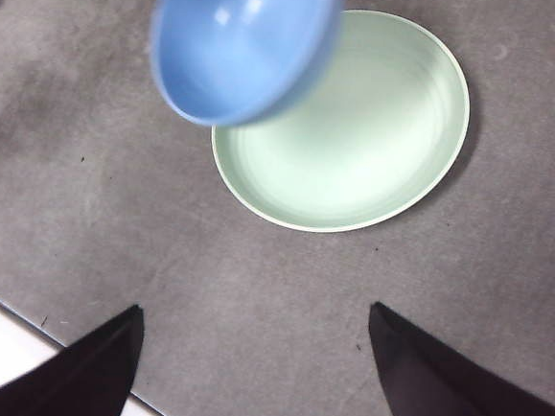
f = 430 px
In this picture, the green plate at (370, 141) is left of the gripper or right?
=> Right, as far as I can tell.
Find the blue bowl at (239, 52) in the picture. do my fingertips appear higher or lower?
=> The fingertips are lower in the picture.
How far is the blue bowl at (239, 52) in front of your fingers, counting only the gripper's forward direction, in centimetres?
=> About 24.1 cm.
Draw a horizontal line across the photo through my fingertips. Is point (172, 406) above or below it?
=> In the photo, point (172, 406) is below the fingertips.
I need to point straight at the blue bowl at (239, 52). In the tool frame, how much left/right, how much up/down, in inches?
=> Move 0.5 in to the left and 2.7 in up.
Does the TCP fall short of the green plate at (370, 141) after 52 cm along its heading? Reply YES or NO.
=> NO
